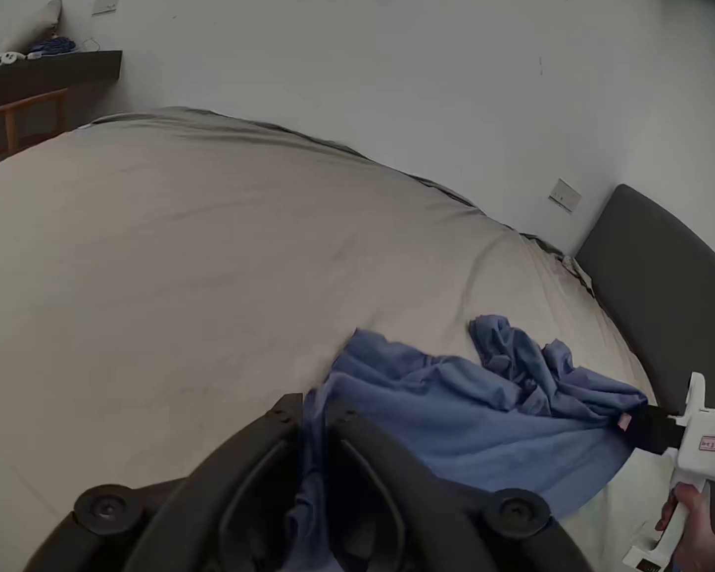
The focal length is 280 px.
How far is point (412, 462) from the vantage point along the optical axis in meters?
0.07

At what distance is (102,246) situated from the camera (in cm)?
22.5

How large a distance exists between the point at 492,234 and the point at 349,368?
78.8 centimetres

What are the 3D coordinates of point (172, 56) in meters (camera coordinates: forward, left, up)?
(0.690, 0.688, 0.920)

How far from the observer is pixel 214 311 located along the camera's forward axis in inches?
9.32

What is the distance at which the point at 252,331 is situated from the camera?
23.9cm

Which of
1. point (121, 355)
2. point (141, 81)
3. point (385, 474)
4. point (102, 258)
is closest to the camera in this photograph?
point (385, 474)

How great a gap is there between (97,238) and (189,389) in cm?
22.9

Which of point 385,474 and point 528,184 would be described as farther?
point 528,184

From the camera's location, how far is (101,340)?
16.0 cm

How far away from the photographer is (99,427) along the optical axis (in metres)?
0.12

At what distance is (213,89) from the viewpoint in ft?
2.64

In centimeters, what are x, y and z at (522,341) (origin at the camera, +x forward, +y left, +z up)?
(32.5, -21.5, -7.1)

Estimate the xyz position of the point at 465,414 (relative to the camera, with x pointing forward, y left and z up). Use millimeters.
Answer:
(223, -98, -112)

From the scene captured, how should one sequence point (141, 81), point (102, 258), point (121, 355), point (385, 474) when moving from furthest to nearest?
point (141, 81)
point (102, 258)
point (121, 355)
point (385, 474)

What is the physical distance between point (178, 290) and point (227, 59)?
3.364 ft

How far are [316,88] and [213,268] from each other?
88.2cm

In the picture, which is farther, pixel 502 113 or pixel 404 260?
pixel 502 113

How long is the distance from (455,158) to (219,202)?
91.3 cm

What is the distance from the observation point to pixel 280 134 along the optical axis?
0.84m

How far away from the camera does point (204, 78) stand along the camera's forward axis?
771mm

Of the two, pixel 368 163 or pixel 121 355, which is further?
pixel 368 163

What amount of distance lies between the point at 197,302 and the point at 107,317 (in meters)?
0.09
